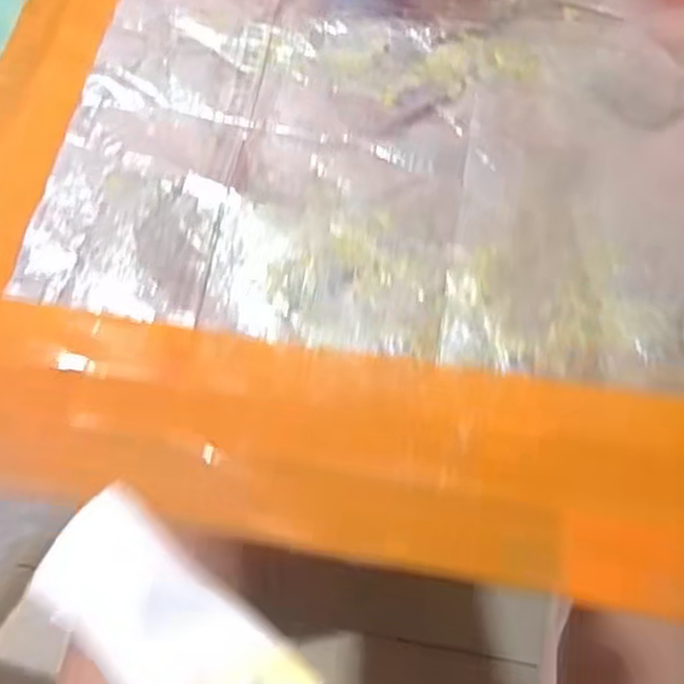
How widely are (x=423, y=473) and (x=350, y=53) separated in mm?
185

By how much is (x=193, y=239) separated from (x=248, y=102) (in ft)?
0.233

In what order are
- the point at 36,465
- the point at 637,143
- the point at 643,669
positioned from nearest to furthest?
the point at 36,465
the point at 637,143
the point at 643,669

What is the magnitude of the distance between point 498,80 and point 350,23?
73mm

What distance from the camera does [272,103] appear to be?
35.6 cm

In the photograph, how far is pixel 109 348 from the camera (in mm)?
318

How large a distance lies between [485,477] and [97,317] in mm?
155

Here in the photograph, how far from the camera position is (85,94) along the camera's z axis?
1.154ft

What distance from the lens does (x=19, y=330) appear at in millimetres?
321

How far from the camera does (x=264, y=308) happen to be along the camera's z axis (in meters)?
0.322

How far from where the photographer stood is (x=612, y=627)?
0.501 m

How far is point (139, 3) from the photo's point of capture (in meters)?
0.366

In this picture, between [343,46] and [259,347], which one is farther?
[343,46]

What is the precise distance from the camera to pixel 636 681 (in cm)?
48.4

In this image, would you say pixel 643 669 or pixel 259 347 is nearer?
pixel 259 347

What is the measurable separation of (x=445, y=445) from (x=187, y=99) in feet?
0.603

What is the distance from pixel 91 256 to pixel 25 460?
0.077 meters

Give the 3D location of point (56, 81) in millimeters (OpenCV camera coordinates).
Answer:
(-122, -113, 354)

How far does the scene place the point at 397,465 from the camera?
30.6 cm

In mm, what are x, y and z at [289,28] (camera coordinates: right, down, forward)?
(-23, -143, 363)

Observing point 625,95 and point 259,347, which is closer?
point 259,347

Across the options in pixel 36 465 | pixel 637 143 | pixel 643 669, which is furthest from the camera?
pixel 643 669

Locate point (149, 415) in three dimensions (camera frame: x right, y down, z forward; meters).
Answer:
(-0.068, 0.024, 0.313)
